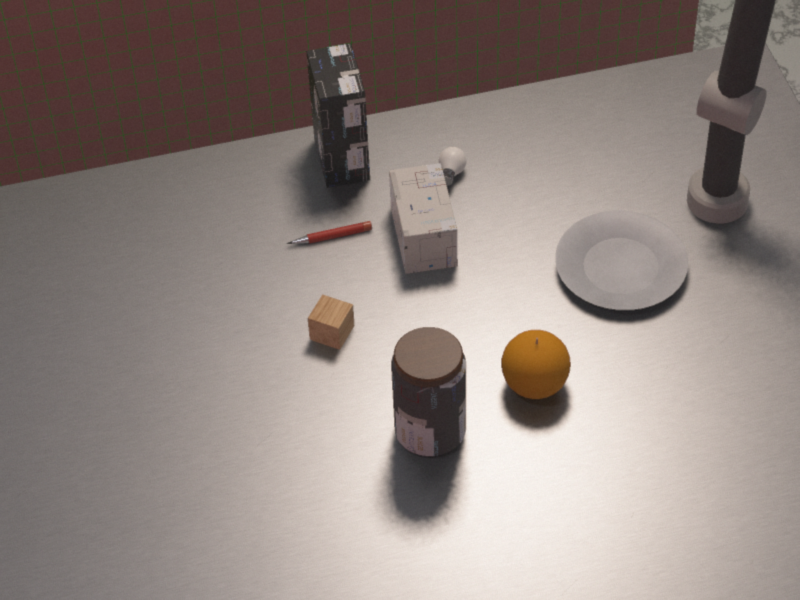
[INFO] Euclidean distance the plate at column 621, row 260 to the box at column 339, row 115 (centimetres): 41
[INFO] lens-to-surface at column 693, row 575 distance (centimetres): 211
[INFO] the block at column 331, row 321 ↔ the surface at column 693, row 575 distance (centimetres): 54
